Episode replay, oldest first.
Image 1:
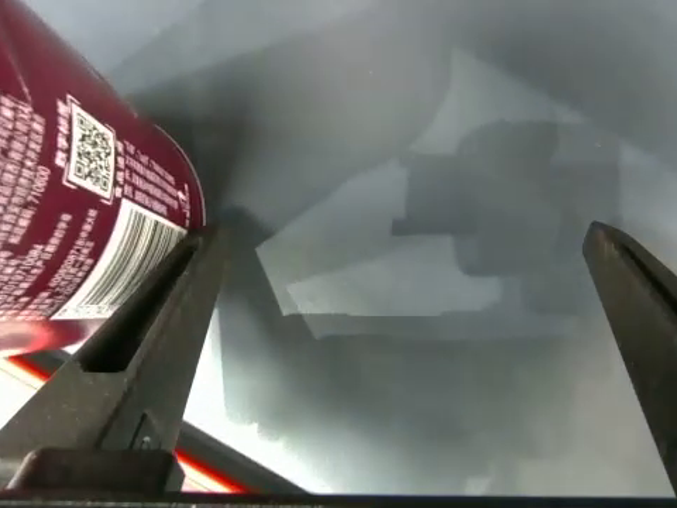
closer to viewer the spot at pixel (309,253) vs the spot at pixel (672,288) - the spot at pixel (672,288)
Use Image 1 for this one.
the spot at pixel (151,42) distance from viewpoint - 15 centimetres
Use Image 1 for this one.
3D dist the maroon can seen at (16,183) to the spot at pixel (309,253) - 8 centimetres
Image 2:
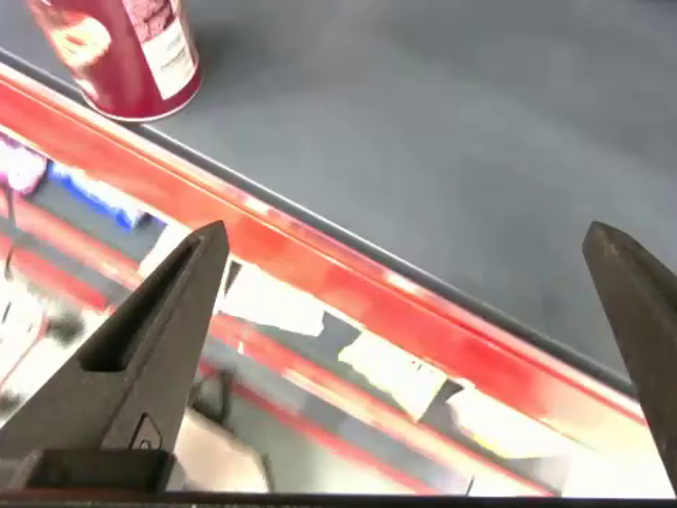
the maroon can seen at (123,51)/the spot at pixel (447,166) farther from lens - the spot at pixel (447,166)
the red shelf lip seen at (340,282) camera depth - 25 centimetres
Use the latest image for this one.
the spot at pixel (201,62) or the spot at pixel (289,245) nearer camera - the spot at pixel (289,245)
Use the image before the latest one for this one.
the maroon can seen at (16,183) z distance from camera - 8 centimetres
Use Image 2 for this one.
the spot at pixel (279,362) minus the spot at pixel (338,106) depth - 36 centimetres
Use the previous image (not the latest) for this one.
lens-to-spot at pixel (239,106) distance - 15 centimetres
